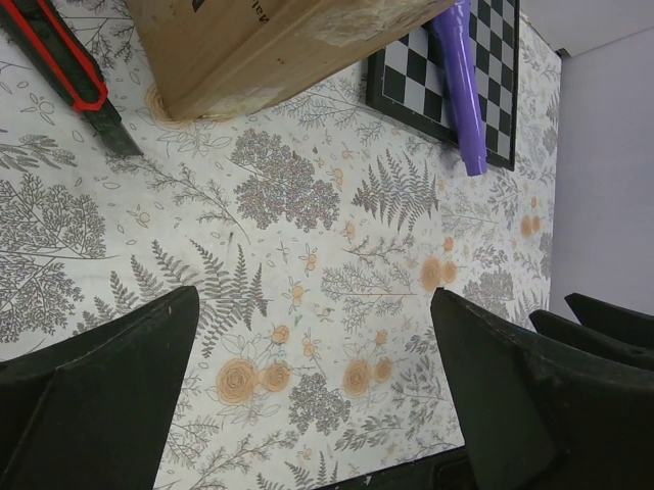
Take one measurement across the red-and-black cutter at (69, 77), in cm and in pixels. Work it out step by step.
Physical size ≈ 3.3 cm
Edge pixels: (55, 89), (93, 59)
Size in pixels = √((93 − 55)² + (89 − 59)²) = 48 px
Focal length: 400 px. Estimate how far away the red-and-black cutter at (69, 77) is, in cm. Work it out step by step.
Depth = focal length × physical size / size in pixels = 400 × 3.3 / 48 = 27.5 cm
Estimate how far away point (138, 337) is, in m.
0.101
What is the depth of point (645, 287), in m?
0.678
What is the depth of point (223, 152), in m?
0.344
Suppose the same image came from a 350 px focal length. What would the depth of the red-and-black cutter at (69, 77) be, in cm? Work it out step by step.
Depth = focal length × physical size / size in pixels = 350 × 3.3 / 48 = 24.1 cm
